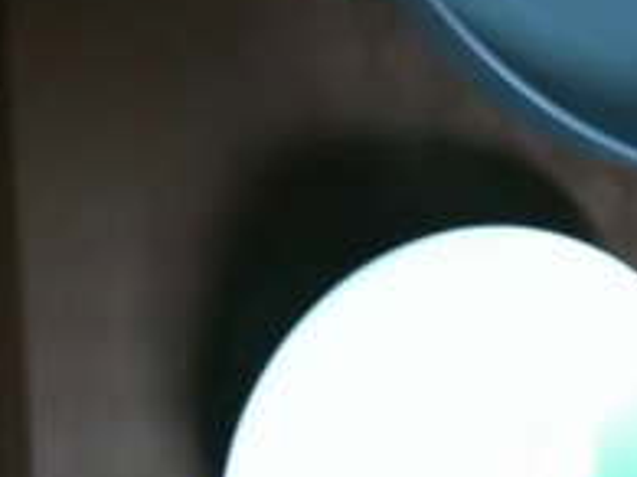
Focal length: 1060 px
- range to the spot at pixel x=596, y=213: 274 mm
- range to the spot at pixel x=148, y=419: 234 mm
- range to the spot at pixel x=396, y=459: 248 mm
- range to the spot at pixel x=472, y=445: 255 mm
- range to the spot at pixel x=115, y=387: 233 mm
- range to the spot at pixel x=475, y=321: 249 mm
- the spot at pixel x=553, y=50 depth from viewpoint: 264 mm
